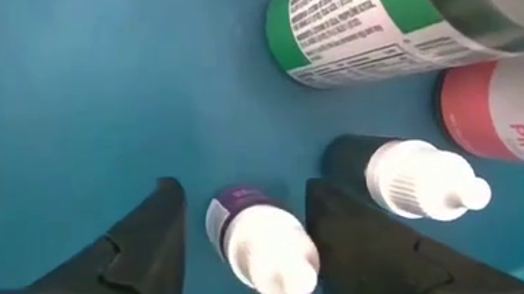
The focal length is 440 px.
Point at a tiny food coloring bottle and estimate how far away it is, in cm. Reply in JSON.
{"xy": [260, 245], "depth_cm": 8.6}
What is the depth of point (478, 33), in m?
0.060
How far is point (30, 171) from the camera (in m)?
0.120
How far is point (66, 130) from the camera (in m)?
0.121
